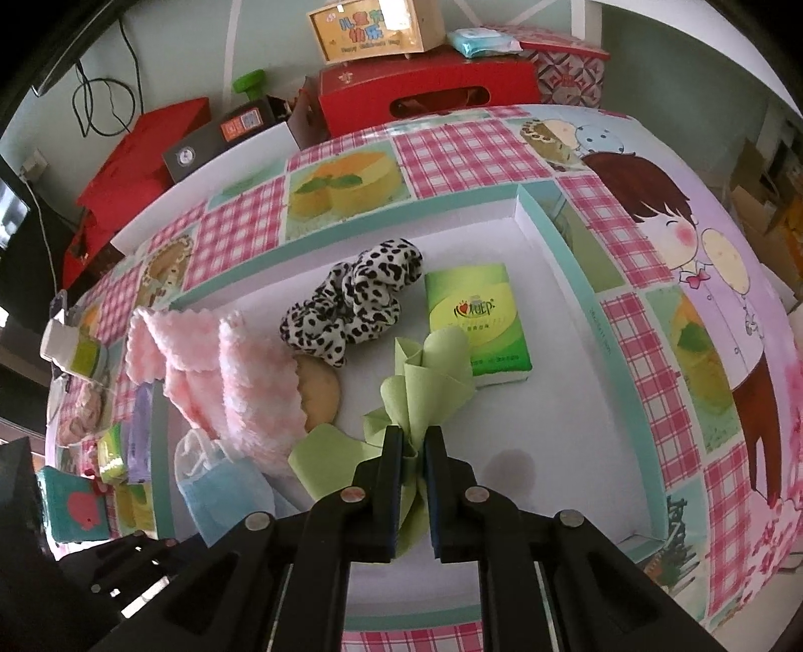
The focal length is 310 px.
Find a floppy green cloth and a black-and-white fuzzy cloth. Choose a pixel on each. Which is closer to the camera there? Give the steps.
Floppy green cloth: at (433, 381), depth ≈ 11.5 cm
Black-and-white fuzzy cloth: at (355, 304), depth ≈ 15.1 cm
Comparison: 11.5 < 15.1
Answer: floppy green cloth
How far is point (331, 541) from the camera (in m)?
0.059
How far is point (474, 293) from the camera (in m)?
0.155
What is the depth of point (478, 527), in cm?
6.9
